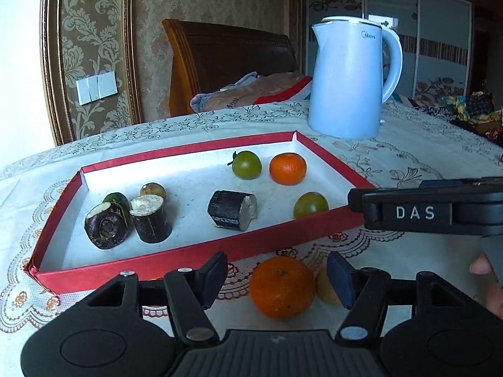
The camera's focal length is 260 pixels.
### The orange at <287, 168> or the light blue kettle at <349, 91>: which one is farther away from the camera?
The light blue kettle.

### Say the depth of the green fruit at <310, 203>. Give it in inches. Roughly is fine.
Approximately 9 in.

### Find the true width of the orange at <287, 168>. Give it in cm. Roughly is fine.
Approximately 4 cm.

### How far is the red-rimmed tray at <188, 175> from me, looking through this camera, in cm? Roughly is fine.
Approximately 32 cm.

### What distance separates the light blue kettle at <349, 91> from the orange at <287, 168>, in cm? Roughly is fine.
Approximately 24 cm.

